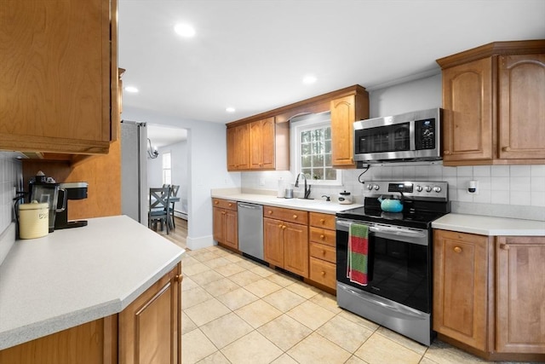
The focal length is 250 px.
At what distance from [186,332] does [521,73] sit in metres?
3.24

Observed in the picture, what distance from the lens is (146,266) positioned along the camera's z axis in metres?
1.02

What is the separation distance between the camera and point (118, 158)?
90.7 inches

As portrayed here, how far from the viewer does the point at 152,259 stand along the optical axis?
3.62ft

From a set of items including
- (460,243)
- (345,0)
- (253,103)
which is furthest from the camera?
(253,103)

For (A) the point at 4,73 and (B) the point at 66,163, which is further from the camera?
(B) the point at 66,163

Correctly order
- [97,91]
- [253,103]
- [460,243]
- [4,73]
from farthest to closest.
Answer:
1. [253,103]
2. [460,243]
3. [97,91]
4. [4,73]

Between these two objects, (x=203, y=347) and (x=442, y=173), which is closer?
(x=203, y=347)

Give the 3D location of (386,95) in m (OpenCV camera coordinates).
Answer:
(1.25, -0.95, 2.70)

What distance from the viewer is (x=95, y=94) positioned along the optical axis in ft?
2.80

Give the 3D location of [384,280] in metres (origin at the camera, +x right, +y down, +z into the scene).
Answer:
(0.94, 0.82, 2.07)

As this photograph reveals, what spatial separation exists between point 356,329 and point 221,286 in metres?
1.48

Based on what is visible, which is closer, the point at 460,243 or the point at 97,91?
the point at 97,91

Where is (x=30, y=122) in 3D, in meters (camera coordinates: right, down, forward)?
(-0.73, -0.18, 0.75)

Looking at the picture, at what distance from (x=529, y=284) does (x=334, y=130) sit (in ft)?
6.62

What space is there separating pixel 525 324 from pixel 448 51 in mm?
2025

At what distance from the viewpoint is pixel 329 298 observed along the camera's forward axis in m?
2.54

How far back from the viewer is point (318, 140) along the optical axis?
3.49 m

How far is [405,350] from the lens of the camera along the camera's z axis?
181 centimetres

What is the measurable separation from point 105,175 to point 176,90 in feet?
3.92

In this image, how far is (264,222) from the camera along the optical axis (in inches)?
131

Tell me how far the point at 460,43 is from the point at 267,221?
2.56m

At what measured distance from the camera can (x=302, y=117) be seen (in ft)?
11.8
